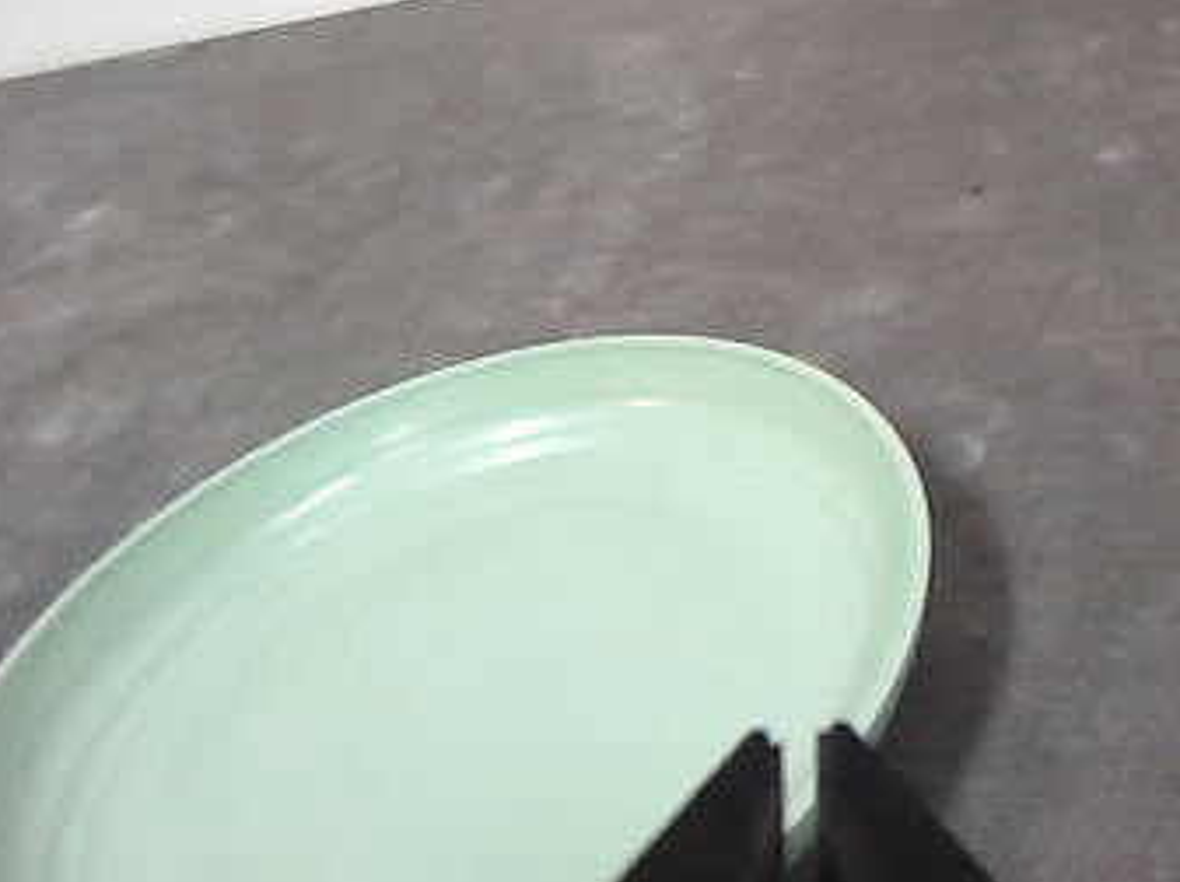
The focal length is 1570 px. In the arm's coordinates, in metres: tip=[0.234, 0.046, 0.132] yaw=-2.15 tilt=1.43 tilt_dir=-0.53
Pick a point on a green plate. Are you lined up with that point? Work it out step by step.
Green plate: pixel (421, 701)
Where the gripper would land if lowered straight down: below the picture
Offset right in the picture ≈ -0.116 m
Offset up in the picture ≈ 0.164 m
Picture right, in the arm's axes = (cos(yaw), sin(yaw)) = (cos(-2.15), sin(-2.15)) = (-0.547, -0.837)
Picture up, in the arm's axes = (-sin(yaw), cos(yaw)) = (0.837, -0.547)
Move = offset right · picture right + offset up · picture up = -0.116 · (-0.547, -0.837) + 0.164 · (0.837, -0.547) = (0.201, 0.007) m
Goal = tip + move = (0.234, 0.046) + (0.201, 0.007) = (0.435, 0.053) m
Distance to move = √(0.201² + 0.007²) = 0.201 m
Lined up (within 0.02 m)? 0.201 ≥ 0.02, so no
